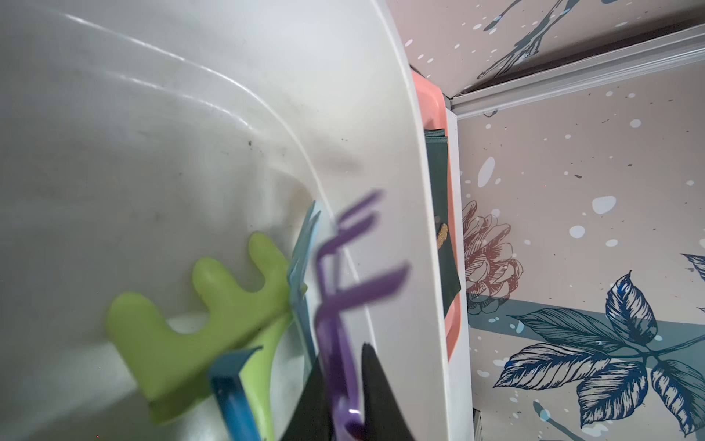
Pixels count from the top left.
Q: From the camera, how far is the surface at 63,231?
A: roughly 7.7 cm
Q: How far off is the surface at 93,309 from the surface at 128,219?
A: roughly 2.9 cm
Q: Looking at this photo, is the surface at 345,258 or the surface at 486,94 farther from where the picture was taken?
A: the surface at 486,94
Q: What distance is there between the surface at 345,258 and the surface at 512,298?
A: roughly 59.5 cm
